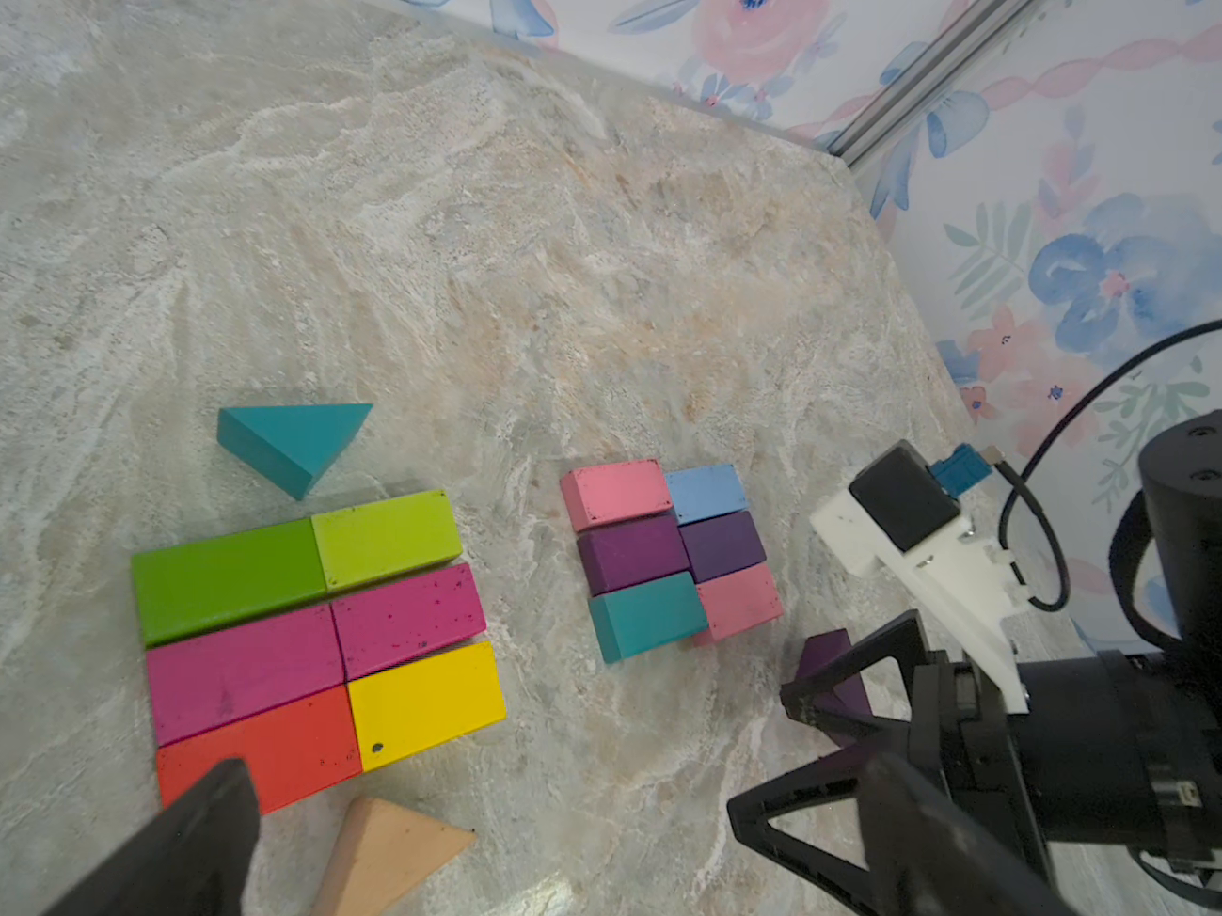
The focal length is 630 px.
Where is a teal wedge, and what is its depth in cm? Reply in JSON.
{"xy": [299, 442], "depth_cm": 24.7}
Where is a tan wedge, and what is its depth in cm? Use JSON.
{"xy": [382, 864], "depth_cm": 20.6}
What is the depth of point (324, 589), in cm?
24.4
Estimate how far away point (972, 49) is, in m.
0.64
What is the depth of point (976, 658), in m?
0.23
